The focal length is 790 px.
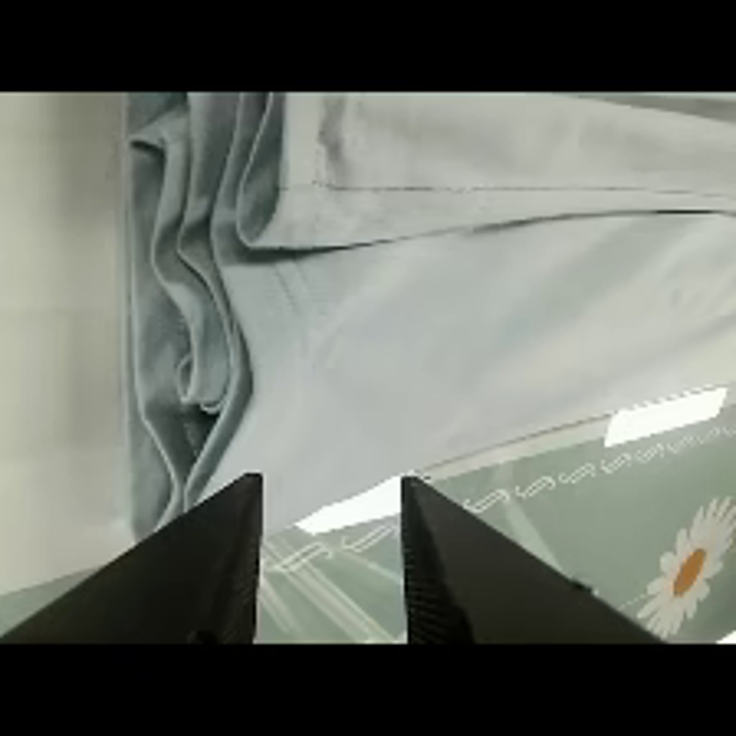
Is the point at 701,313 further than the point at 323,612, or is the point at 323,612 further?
the point at 701,313

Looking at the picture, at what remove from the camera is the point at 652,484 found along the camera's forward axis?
0.453m

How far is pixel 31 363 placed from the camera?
197 mm

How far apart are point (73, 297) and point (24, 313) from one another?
0.013 m

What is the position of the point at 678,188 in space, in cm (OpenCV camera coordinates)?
(15.2, -8.7, 35.8)

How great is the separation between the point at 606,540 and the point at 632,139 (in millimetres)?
225

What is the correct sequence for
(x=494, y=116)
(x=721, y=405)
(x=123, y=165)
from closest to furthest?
(x=123, y=165) < (x=494, y=116) < (x=721, y=405)

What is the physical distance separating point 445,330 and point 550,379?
0.260 ft

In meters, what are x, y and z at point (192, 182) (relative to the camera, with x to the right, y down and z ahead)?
(-0.039, -0.052, 0.207)

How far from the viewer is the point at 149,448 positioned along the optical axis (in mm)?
227

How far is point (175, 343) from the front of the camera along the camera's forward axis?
221 mm

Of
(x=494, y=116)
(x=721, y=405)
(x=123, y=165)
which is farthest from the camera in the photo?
(x=721, y=405)

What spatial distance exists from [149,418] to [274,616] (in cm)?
10.4

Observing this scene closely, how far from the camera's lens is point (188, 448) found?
0.764 feet

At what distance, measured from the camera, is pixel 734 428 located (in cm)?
49.9

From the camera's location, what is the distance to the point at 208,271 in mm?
219

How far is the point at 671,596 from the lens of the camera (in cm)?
53.7

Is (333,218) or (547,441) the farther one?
(547,441)

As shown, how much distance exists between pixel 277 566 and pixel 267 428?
0.063 m

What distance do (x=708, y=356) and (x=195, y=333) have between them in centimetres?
32.7

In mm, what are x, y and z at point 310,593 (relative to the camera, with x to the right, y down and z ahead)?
(-12, 80, 295)

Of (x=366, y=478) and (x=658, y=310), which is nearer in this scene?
(x=366, y=478)

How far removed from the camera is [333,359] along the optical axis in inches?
10.06
